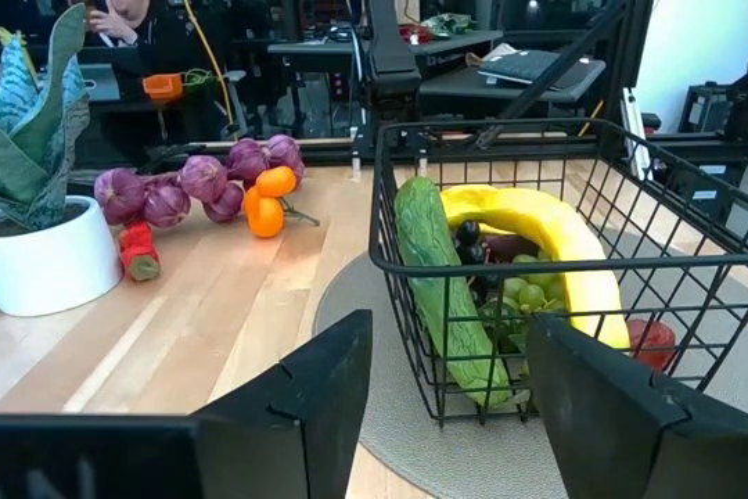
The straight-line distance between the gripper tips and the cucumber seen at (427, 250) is 7 inches.
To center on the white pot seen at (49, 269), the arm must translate left.
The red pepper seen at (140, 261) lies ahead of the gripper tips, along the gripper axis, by 11 inches.
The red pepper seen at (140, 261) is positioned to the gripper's left.
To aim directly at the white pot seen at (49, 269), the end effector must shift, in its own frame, down.
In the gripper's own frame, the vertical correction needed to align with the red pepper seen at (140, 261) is 4 inches down.
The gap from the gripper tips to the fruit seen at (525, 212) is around 10 inches.
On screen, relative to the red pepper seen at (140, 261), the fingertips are lower.
